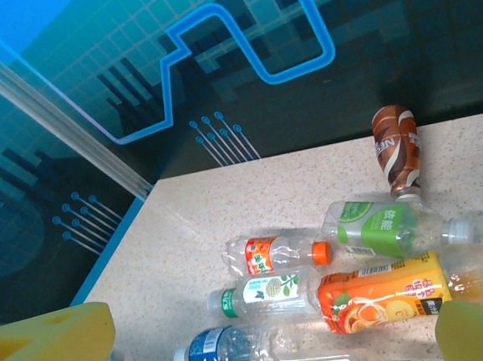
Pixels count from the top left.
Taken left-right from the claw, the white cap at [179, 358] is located 4.6 in to the left.
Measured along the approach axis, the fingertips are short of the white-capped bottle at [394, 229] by 9.2 in.
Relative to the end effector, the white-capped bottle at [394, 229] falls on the right.
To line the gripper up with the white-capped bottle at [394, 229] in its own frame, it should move 5.3 in to the right and 4.5 in down.
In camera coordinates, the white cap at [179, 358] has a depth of 16.4 in.
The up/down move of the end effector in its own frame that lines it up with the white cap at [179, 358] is 11.8 in down.
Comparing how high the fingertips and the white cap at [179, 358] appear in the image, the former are higher.
